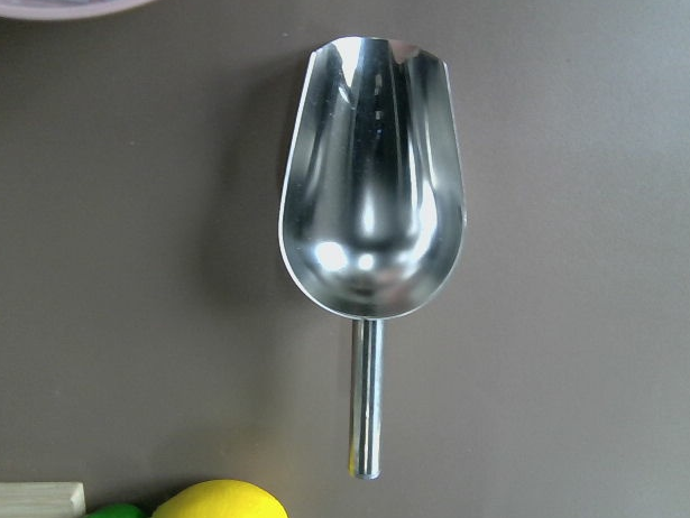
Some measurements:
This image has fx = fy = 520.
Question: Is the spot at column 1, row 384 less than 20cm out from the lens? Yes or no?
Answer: no

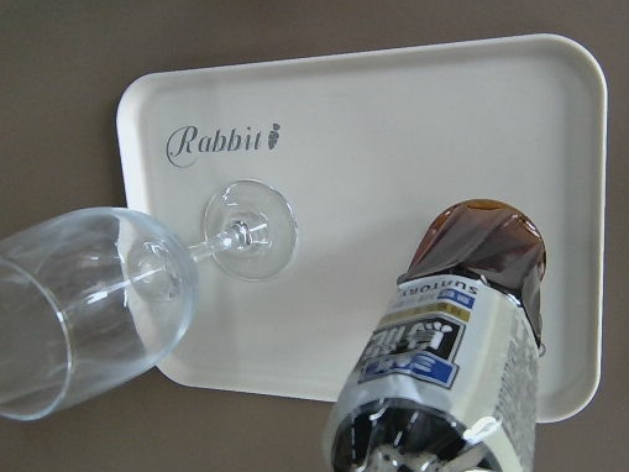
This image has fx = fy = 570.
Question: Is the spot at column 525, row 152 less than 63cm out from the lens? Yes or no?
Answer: yes

